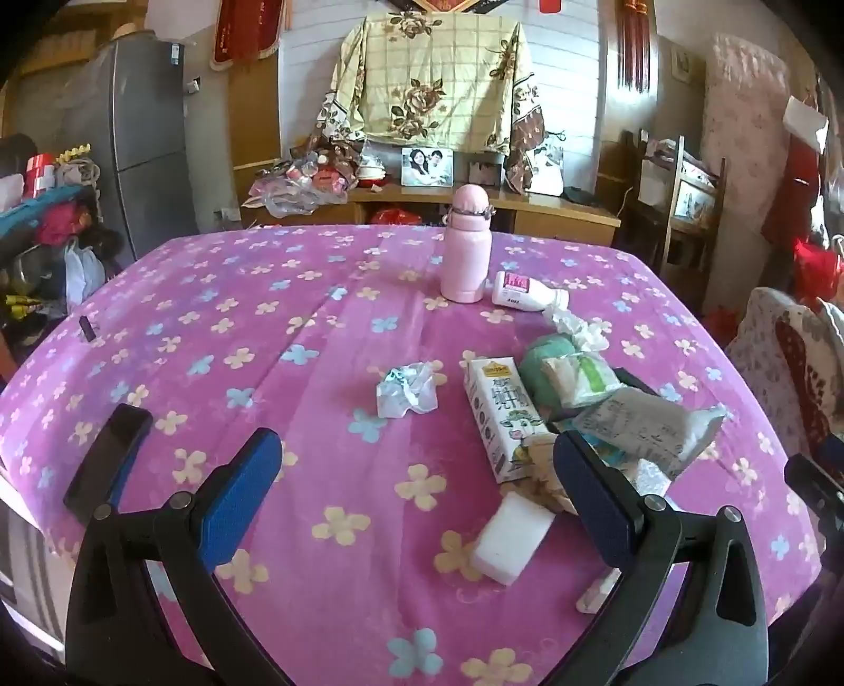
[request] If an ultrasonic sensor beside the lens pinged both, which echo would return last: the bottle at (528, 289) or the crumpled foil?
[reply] the bottle
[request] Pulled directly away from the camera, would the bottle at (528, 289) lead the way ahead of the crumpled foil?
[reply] yes
